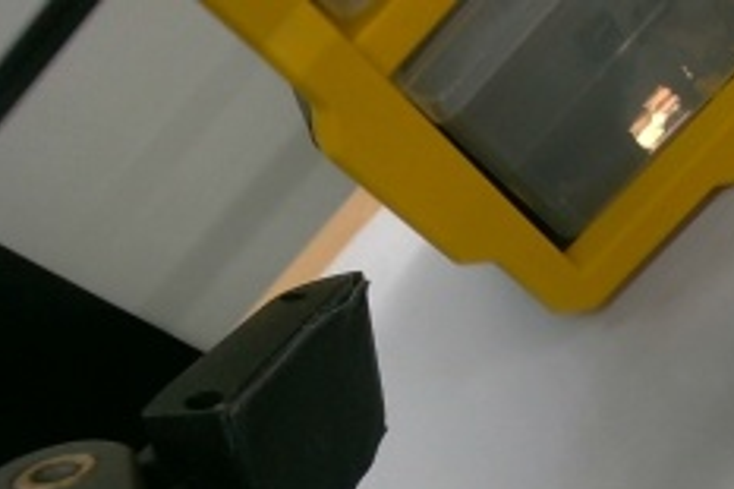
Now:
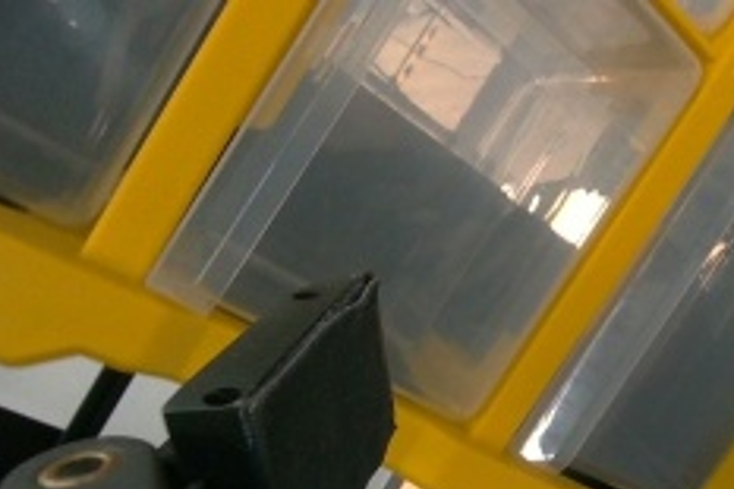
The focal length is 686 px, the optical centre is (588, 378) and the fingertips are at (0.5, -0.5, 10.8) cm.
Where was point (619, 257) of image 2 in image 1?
out of view
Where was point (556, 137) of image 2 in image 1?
out of view
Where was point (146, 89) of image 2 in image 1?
out of view
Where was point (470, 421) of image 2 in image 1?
[356, 21]
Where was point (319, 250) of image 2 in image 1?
out of view
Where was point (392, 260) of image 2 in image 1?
out of view
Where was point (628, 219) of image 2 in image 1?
out of view
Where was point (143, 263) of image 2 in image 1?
out of view
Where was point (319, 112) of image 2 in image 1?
out of view
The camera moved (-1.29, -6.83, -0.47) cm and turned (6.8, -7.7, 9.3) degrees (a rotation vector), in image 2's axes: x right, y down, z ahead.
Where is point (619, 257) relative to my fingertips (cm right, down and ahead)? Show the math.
In image 1: out of view, so can't triangulate
Estimated depth ≈ 18.5 cm
Right of the camera = (x - centre x) * depth / focal length = (619 - 588) * 18.5 / 686 = 0.8 cm
Down from the camera = (y - centre y) * depth / focal length = (257 - 378) * 18.5 / 686 = -3.3 cm
Offset = (right, down, depth) - fingertips = (0.8, -3.3, 18.5) - (0.5, -0.5, 10.8) = (0.3, -2.8, 7.7) cm
Would closing now pinch that exact spot? no
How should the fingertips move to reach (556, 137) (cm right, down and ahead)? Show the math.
In image 1: out of view, so can't triangulate
Estimated depth ≈ 17.1 cm
Right of the camera = (x - centre x) * depth / focal length = (556 - 588) * 17.1 / 686 = -0.8 cm
Down from the camera = (y - centre y) * depth / focal length = (137 - 378) * 17.1 / 686 = -6.0 cm
Offset = (right, down, depth) - fingertips = (-0.8, -6.0, 17.1) - (0.5, -0.5, 10.8) = (-1.3, -5.5, 6.3) cm
Would closing now pinch that exact spot? no
